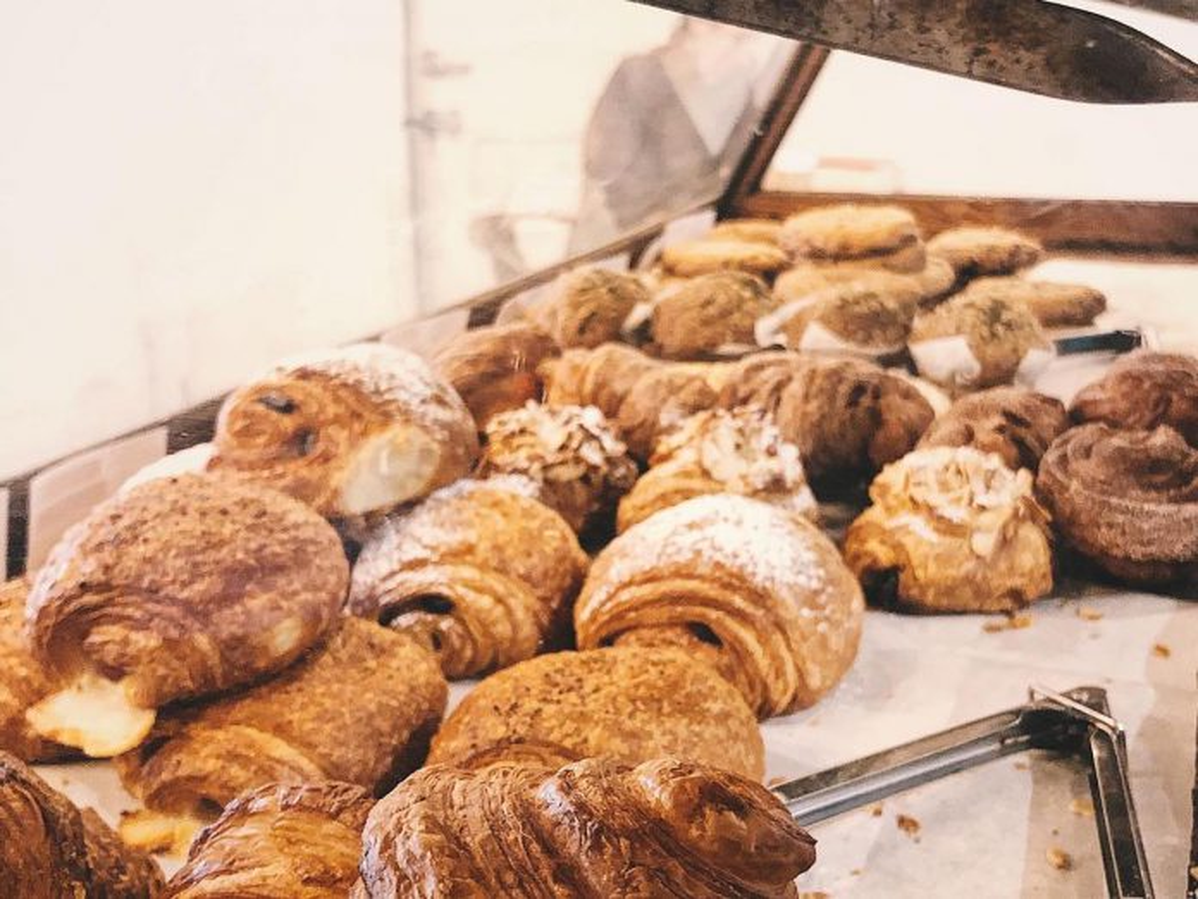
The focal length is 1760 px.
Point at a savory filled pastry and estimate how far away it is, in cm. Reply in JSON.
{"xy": [605, 713], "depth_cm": 60.1}
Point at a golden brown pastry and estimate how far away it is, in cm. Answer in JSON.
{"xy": [298, 725], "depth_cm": 60.3}
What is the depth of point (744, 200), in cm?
79.8
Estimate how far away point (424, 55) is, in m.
0.61
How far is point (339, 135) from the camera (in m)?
0.59
